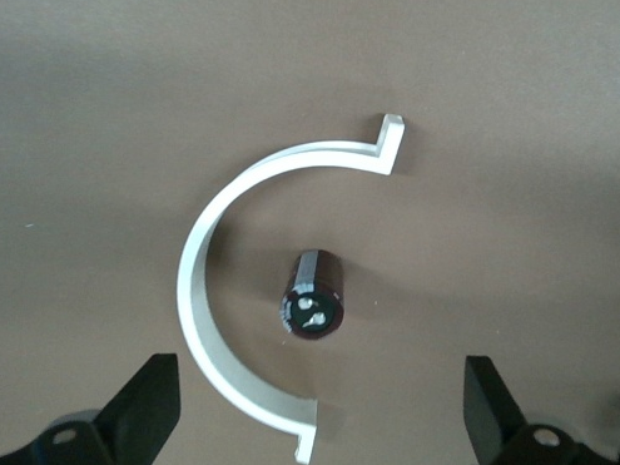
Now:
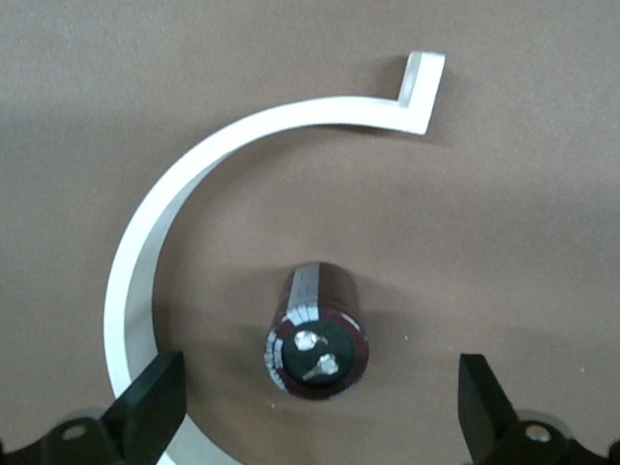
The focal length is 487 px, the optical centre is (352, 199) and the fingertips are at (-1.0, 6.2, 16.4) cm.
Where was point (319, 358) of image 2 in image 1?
[313, 314]
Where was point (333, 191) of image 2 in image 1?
[329, 203]
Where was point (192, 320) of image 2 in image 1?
[231, 282]
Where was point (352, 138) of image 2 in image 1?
[343, 171]
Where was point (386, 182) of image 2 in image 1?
[366, 199]
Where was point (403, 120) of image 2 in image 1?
[376, 166]
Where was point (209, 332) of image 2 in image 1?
[243, 290]
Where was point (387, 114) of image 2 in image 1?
[364, 161]
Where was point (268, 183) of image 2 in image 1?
[285, 196]
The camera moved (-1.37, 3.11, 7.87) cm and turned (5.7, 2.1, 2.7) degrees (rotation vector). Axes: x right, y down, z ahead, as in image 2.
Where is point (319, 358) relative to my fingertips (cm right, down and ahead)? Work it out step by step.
In image 1: (313, 314)
Lens distortion: small
Corrected for the turn = (313, 314) rotated by (-5.7, -2.1, -2.7) degrees = (300, 369)
Parallax in x = 300 - 319 = -19 px
Pixels from centre = 300 - 352 = -52 px
Depth = (focal length * move right - pixels from centre * move ahead) / parallax = (487 * (-1.37) - (-52) * 7.87) / (-19) = (-667.19 - (-409.24)) / (-19) = -257.95 / (-19) = 13.6 cm
Right of the camera = (x - centre x) * depth / focal length = (319 - 352) * 13.6 / 487 = -0.9 cm
Down from the camera = (y - centre y) * depth / focal length = (358 - 199) * 13.6 / 487 = 4.4 cm
Offset = (right, down, depth) - fingertips = (-0.9, 4.4, 13.6) - (-1.0, 6.2, 16.4) = (0.1, -1.8, -2.8) cm
Would the fingertips close on that exact spot? no
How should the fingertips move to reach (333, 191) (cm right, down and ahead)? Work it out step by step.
In image 1: (329, 203)
Lens distortion: small
Corrected for the turn = (329, 203) rotated by (-5.7, -2.1, -2.7) degrees = (312, 253)
Parallax in y = 253 - 191 = 62 px
Pixels from centre = 253 - 199 = 54 px
Depth = (focal length * move down - pixels from centre * move ahead) / parallax = (487 * 3.11 - 54 * 7.87) / 62 = (1514.57 - 424.98) / 62 = 1089.59 / 62 = 17.6 cm
Right of the camera = (x - centre x) * depth / focal length = (333 - 352) * 17.6 / 487 = -0.7 cm
Down from the camera = (y - centre y) * depth / focal length = (191 - 199) * 17.6 / 487 = -0.3 cm
Offset = (right, down, depth) - fingertips = (-0.7, -0.3, 17.6) - (-1.0, 6.2, 16.4) = (0.3, -6.5, 1.2) cm
Would the fingertips close on that exact spot? no
